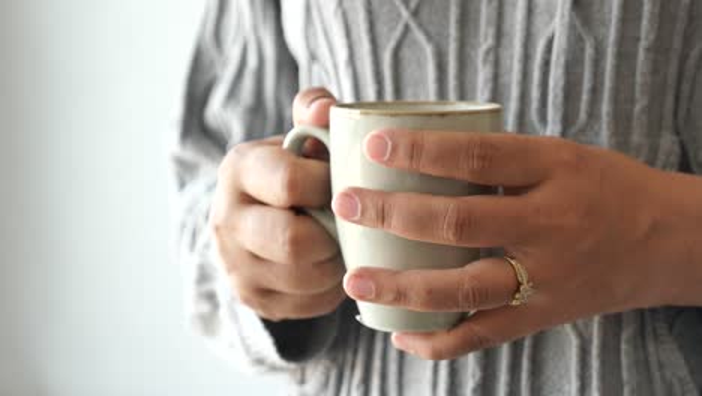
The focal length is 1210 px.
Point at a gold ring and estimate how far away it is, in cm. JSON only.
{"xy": [522, 282], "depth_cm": 53.8}
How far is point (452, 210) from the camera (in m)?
0.516
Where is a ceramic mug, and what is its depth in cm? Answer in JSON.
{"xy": [395, 180], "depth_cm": 52.2}
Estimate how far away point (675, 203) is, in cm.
57.1
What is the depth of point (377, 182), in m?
0.525
